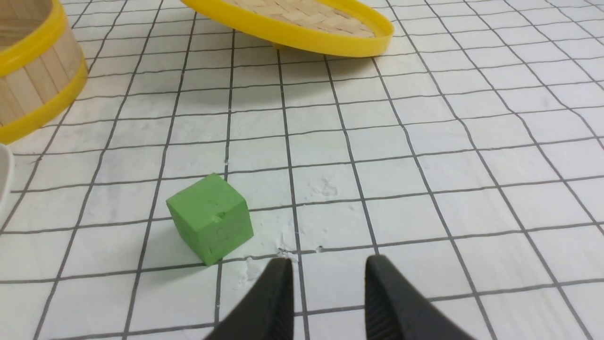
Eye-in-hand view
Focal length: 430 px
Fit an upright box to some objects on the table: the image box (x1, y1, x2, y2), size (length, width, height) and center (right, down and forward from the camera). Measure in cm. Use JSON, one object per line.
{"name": "green cube", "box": [167, 174, 253, 266], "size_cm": [3.7, 3.4, 3.4], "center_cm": [-5.4, 3.2, 25.8]}

